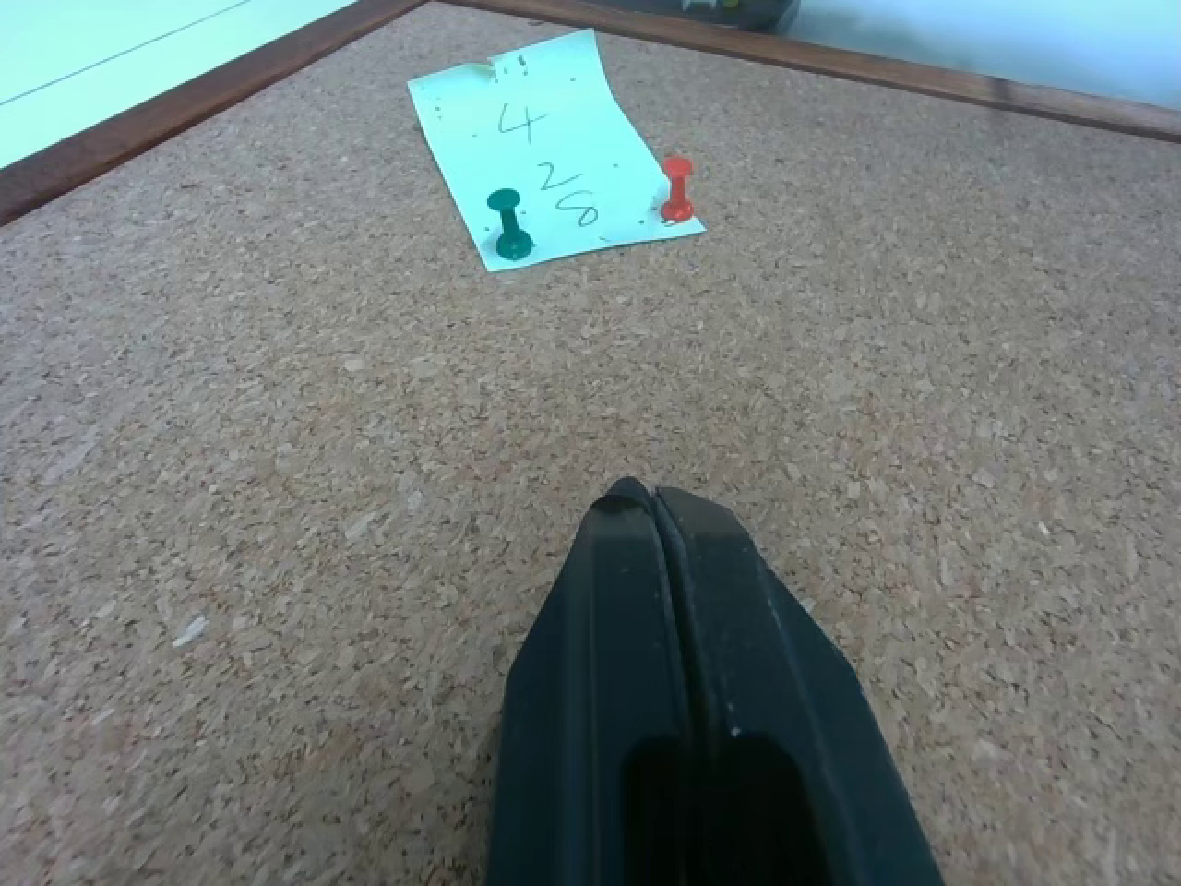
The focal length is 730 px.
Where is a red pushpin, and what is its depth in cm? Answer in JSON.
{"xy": [678, 191], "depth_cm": 15.9}
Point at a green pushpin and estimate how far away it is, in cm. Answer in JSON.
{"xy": [508, 222], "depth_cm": 15.1}
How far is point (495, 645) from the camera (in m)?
0.094
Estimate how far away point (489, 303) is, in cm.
14.2
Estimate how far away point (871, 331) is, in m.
0.139
